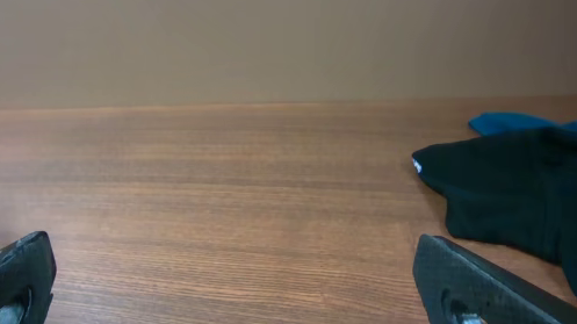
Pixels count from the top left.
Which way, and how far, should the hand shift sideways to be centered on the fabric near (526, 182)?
Just about 27.0 cm to the right.

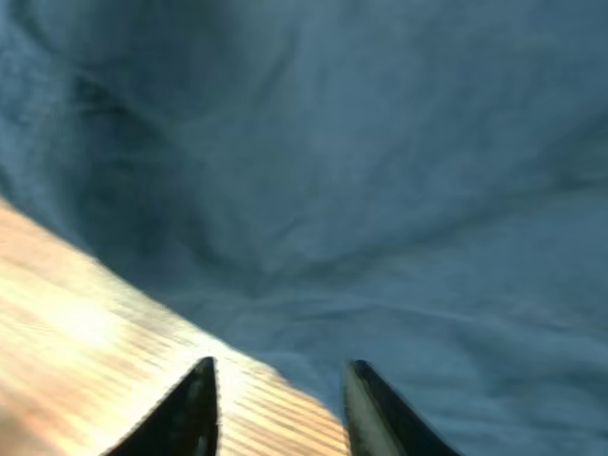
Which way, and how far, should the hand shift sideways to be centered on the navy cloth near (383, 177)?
Just about 4.4 cm to the right.

